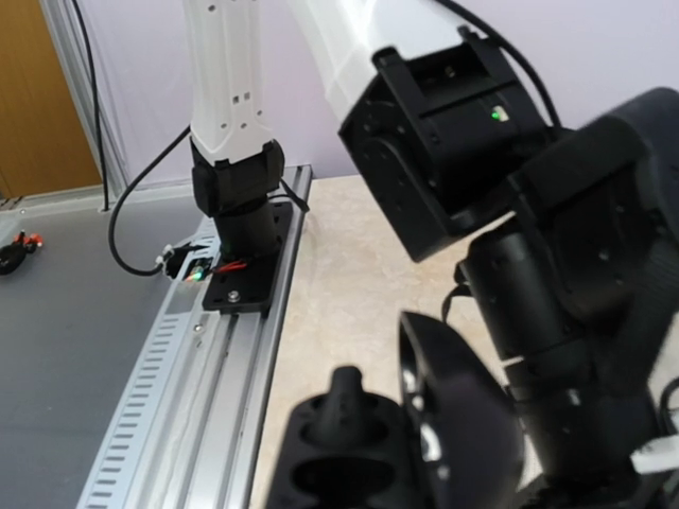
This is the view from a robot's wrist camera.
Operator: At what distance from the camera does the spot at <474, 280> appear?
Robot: 22.4 centimetres
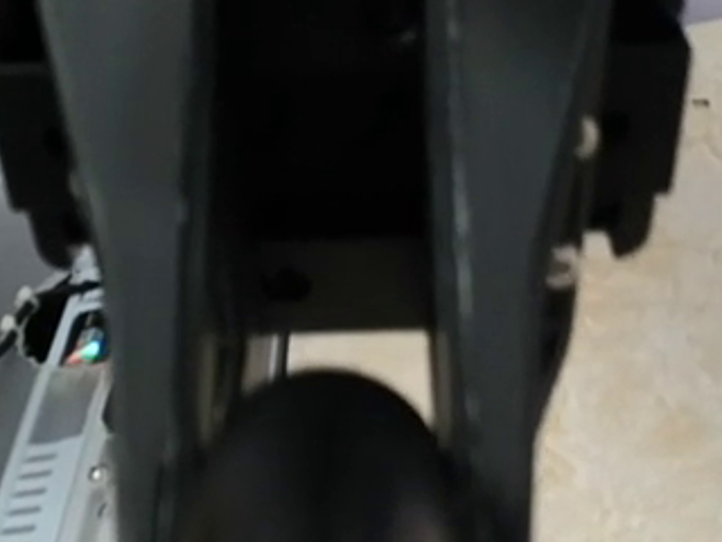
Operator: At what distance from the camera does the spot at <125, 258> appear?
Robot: 11.2 centimetres
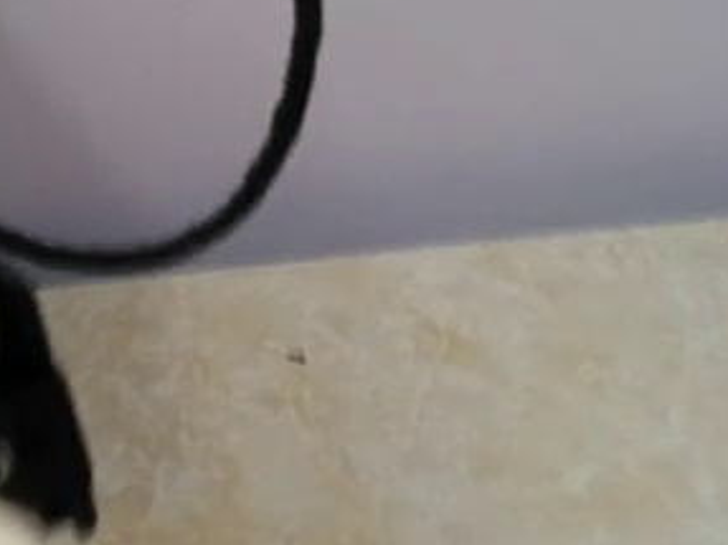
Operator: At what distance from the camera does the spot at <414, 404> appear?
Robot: 63.0 centimetres
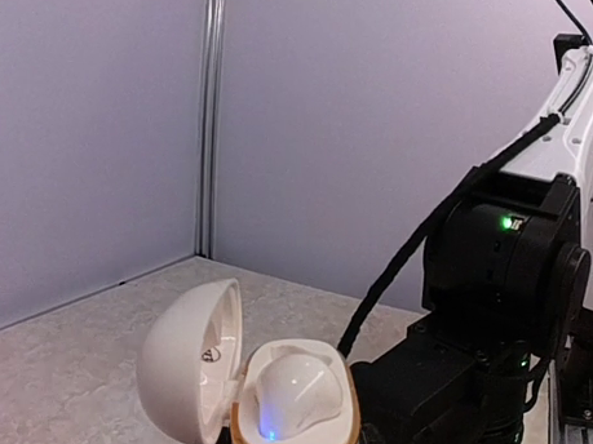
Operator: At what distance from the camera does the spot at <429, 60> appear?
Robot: 74.2 centimetres
